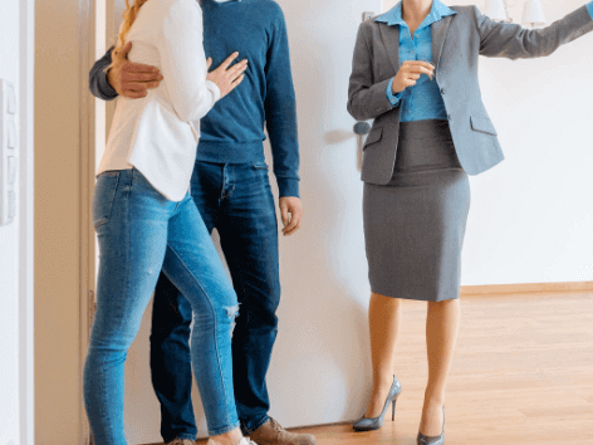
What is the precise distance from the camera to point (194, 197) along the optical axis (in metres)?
1.89

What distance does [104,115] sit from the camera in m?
2.31

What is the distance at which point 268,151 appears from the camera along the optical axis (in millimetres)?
2108

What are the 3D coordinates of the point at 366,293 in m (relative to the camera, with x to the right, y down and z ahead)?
(0.22, 0.22, 2.22)

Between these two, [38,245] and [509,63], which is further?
[509,63]

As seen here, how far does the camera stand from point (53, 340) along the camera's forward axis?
2.09m

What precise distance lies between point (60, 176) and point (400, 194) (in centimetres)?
95

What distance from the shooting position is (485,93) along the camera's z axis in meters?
5.16

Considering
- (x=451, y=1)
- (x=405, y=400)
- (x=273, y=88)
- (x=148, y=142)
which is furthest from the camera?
(x=451, y=1)

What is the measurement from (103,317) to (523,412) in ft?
4.54

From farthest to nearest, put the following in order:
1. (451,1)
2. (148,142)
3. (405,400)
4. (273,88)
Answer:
(451,1) → (405,400) → (273,88) → (148,142)

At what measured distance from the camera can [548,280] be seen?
204 inches

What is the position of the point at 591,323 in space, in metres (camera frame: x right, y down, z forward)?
(1.61, 0.55, 3.82)

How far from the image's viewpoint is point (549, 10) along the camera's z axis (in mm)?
5117

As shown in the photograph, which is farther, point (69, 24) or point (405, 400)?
point (405, 400)

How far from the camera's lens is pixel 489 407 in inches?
92.6

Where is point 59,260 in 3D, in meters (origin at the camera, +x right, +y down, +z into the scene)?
(-0.65, 0.10, 2.08)

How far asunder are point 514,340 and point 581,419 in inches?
50.3

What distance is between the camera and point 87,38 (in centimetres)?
202

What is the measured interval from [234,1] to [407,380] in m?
1.55

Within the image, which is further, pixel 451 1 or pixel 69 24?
pixel 451 1

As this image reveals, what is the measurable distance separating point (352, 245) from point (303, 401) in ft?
1.59

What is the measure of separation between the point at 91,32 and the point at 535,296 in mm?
3861
